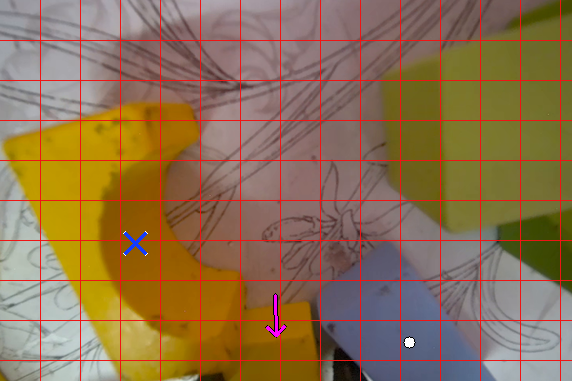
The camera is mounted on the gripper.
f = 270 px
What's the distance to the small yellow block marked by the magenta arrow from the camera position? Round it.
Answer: About 3 inches
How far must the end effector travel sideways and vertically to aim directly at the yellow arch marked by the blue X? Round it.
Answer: Left 1 inch and up 2 inches
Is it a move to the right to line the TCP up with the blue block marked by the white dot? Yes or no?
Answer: Yes
